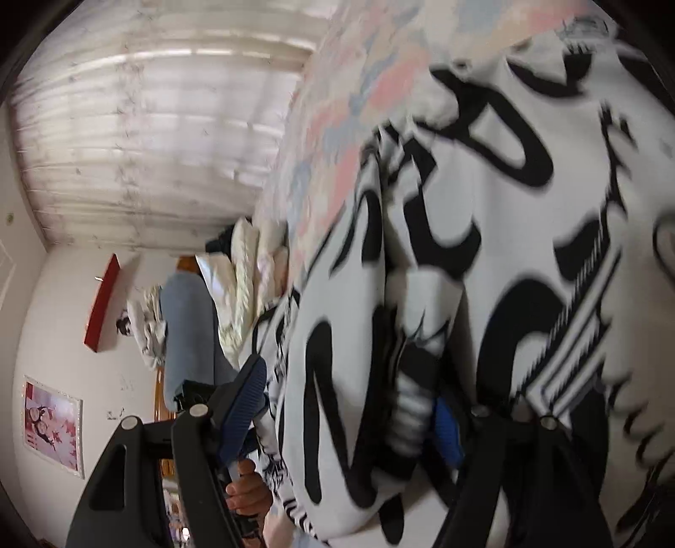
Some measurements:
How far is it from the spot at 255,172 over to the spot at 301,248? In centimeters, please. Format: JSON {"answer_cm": 114.2}
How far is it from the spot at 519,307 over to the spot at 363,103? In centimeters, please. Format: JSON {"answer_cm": 29.8}
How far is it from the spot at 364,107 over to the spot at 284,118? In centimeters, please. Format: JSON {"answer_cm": 103.6}
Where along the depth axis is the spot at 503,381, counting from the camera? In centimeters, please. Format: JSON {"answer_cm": 8.5}
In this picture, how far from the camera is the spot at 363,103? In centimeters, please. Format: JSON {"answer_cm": 25.9}
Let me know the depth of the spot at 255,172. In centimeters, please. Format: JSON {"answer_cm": 130.0}
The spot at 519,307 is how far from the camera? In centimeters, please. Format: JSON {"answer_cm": 8.4}
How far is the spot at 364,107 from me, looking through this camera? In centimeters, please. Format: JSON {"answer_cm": 25.6}
